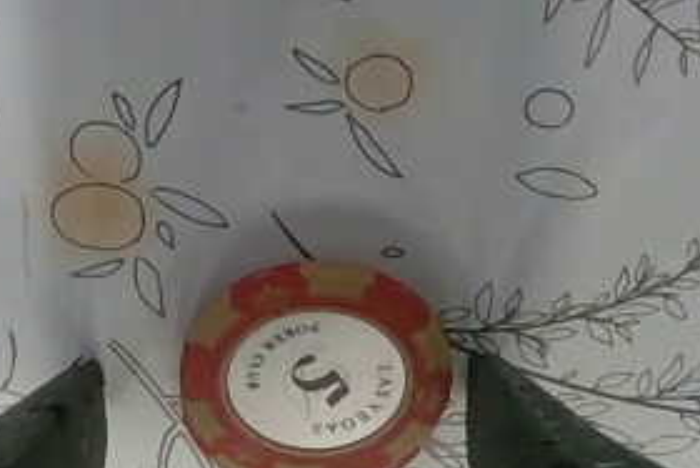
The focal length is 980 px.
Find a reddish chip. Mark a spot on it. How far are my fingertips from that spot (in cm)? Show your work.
Where the fingertips would meet: pixel (281, 390), depth ≈ 14.9 cm
Reddish chip: pixel (316, 369), depth ≈ 14.1 cm
Forward = object depth - fingertip depth = 14.1 - 14.9 = -0.8 cm
Right of the fingertips ≈ 0.5 cm
Down from the fingertips ≈ -0.4 cm
Total distance = sqrt(forward^2 + right^2 + down^2) = sqrt((-0.8)^2 + 0.5^2 + (-0.4)^2) = 1.0 cm
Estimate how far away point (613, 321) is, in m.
0.145
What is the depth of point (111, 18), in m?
0.119
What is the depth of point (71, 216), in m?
0.135
